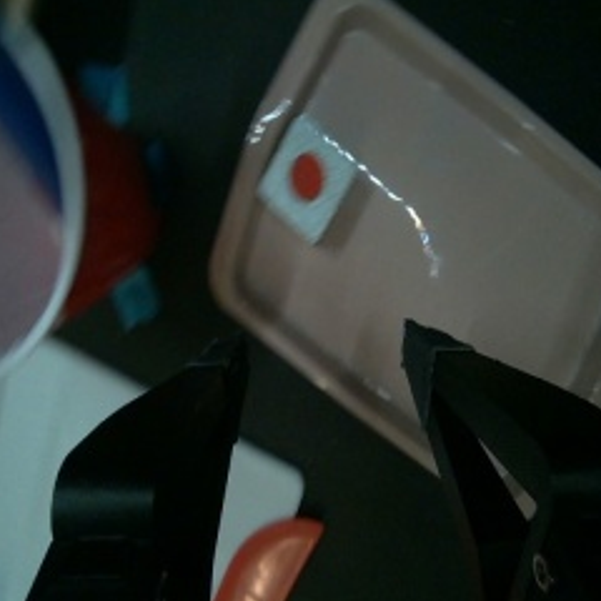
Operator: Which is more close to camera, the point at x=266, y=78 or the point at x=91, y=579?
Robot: Going with the point at x=91, y=579.
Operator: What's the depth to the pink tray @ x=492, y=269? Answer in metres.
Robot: I'd estimate 0.230 m.
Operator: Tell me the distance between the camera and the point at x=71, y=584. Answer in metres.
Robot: The point at x=71, y=584 sits about 0.067 m away.
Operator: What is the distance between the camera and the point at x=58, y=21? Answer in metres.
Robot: It's about 0.250 m away.
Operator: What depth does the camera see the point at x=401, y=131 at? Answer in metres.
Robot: 0.232 m from the camera.
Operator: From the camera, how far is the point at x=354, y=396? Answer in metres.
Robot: Roughly 0.236 m.
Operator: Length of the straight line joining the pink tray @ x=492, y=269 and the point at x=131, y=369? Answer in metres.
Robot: I'd say 0.232 m.
